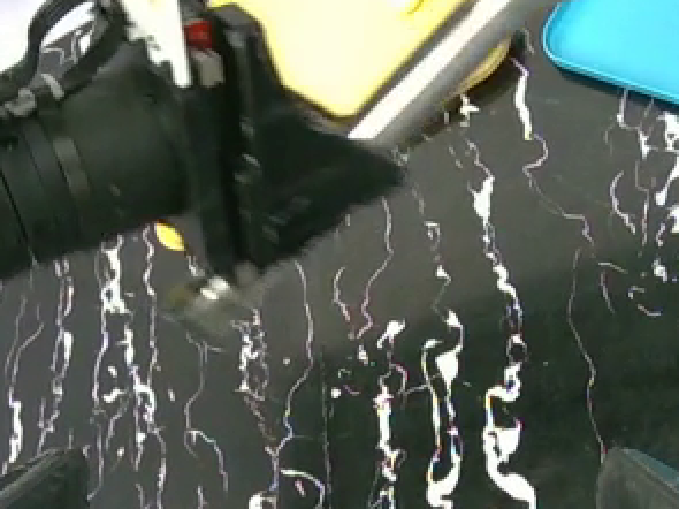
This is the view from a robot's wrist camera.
Given the spot at pixel x=551, y=494 and the spot at pixel x=542, y=38, return the one closer to the camera.
=> The spot at pixel x=551, y=494.
Given the spot at pixel x=159, y=489 and the spot at pixel x=231, y=171, return the one closer to the camera.
=> The spot at pixel x=231, y=171.
What's the depth of the spot at pixel x=436, y=143 in this frame? Measure in metres.
=> Roughly 0.615 m.
Report the depth value at the spot at pixel x=585, y=137. Measure in metres.
=> Roughly 0.556 m.
In the actual world, the spot at pixel x=348, y=450 is how far from the spot at pixel x=231, y=171? Measure in metres.
=> Roughly 0.294 m.
The spot at pixel x=348, y=450 — depth? Measure in metres.
=> Roughly 0.558 m.
